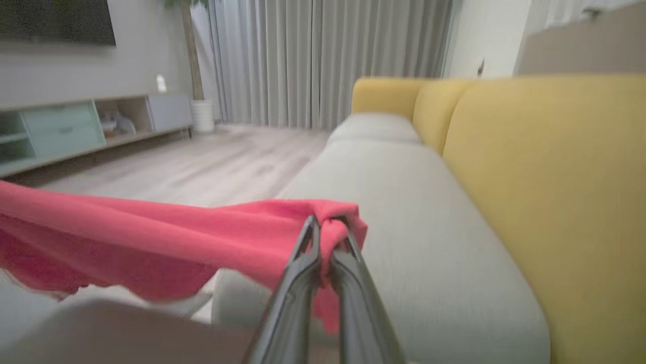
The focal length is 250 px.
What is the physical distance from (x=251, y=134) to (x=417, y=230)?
9.146ft

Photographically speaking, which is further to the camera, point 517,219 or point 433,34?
point 433,34

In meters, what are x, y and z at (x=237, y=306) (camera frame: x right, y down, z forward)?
(-0.138, 0.168, 0.401)

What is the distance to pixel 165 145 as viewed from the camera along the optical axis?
2404mm

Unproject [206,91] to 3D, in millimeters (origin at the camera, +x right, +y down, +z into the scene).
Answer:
(-1544, -1463, 3265)

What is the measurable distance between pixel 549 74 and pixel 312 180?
107.1 cm

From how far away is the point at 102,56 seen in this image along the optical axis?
2.003 m

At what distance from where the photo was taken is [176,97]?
2387 millimetres

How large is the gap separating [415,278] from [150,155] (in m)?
2.432

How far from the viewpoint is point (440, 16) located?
2.646 meters

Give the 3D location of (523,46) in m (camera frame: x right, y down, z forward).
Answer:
(0.979, -0.762, 1.170)

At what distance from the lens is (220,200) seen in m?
1.394

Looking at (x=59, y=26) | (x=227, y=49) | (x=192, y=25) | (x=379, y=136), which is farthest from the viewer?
(x=227, y=49)

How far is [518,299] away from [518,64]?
135.6cm

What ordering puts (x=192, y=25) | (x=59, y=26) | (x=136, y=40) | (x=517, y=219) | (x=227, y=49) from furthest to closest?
1. (x=227, y=49)
2. (x=192, y=25)
3. (x=136, y=40)
4. (x=59, y=26)
5. (x=517, y=219)

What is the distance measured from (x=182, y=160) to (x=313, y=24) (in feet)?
7.345

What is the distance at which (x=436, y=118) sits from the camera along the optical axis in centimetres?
136.1

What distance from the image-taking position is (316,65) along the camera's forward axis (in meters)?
3.105

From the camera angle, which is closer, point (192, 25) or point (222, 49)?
point (192, 25)

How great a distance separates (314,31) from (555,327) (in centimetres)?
345.3

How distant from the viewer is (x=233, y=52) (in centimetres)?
324.4

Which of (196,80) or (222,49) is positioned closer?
(196,80)

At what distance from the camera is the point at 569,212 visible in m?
0.392
